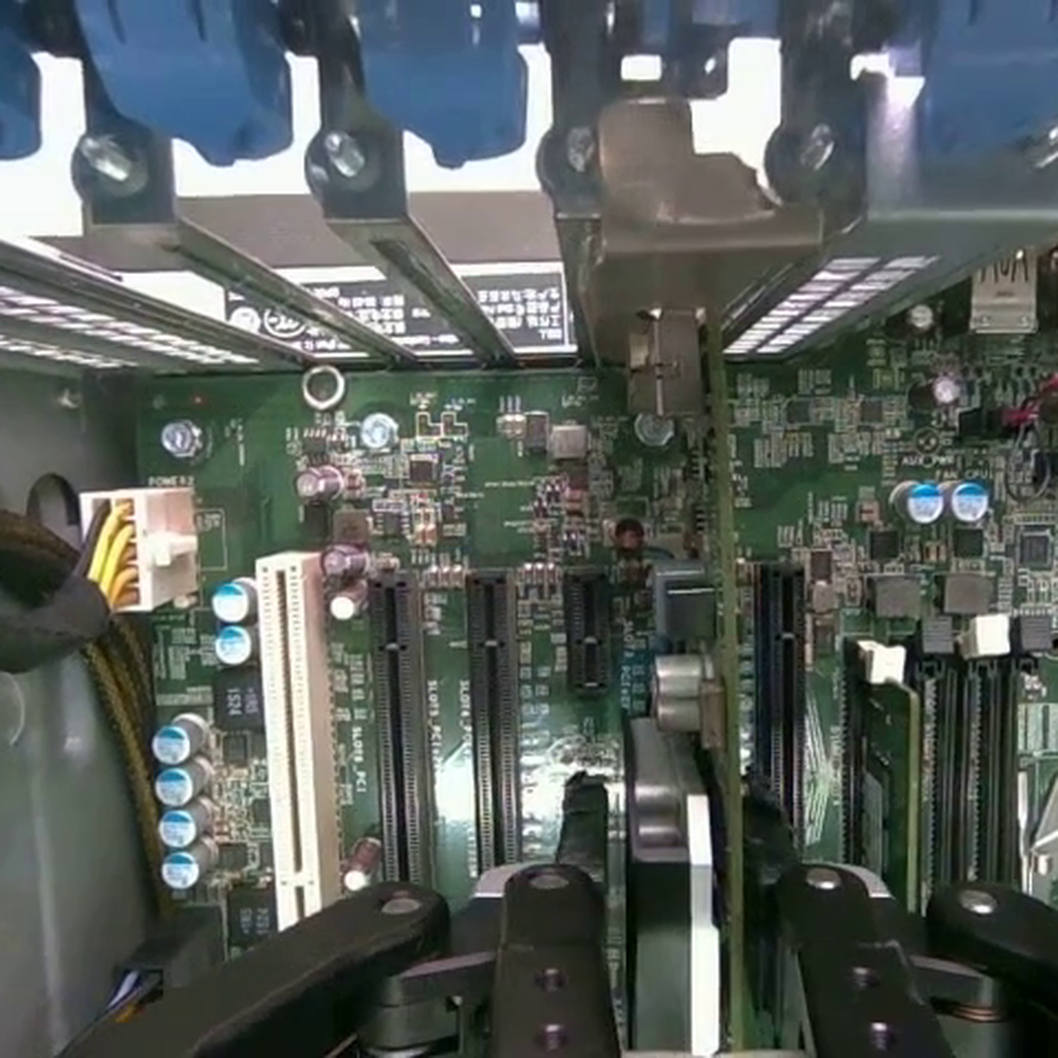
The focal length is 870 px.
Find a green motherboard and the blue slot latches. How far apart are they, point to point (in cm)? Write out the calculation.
Green motherboard: at (468, 474), depth ≈ 18.5 cm
Blue slot latches: at (435, 67), depth ≈ 6.4 cm
Difference across the image ≈ 2.8 cm
Depth difference = 18.5 − 6.4 = 12.1 cm
Total distance = √(difference across the image² + depth difference²) = √(2.8² + 12.1²) = 12.4 cm
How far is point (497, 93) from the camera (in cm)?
6.7
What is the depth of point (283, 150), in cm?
7.2
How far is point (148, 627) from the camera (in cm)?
18.4
